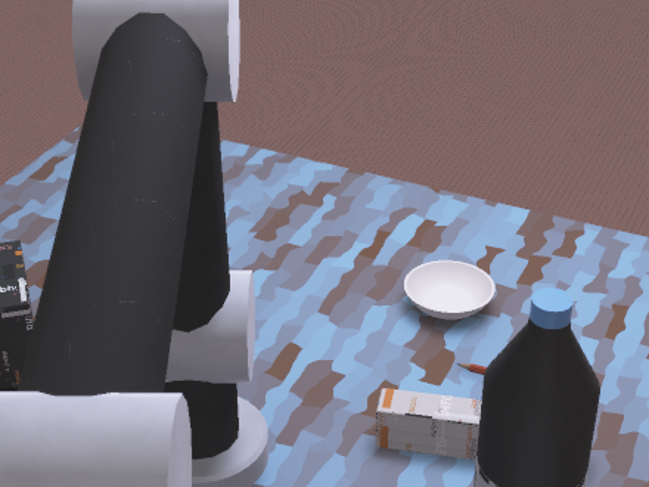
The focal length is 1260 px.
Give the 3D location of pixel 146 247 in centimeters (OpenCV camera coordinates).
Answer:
(-10.2, 0.2, 71.9)

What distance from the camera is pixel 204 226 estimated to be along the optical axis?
3.337ft

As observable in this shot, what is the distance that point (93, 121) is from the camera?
80.5 cm

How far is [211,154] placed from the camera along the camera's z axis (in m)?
0.98

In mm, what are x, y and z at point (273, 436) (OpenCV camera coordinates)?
(-51, 192, 1251)

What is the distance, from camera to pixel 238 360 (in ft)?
3.58

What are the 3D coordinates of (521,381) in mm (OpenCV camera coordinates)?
(145, 102, 925)

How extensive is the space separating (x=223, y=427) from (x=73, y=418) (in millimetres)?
568

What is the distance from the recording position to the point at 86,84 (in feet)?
2.97

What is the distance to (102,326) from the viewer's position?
0.66 metres

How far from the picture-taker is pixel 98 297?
0.68m

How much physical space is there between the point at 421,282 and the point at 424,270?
0.58 inches

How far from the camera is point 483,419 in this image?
96.8 centimetres

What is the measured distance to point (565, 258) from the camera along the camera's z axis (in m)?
1.52
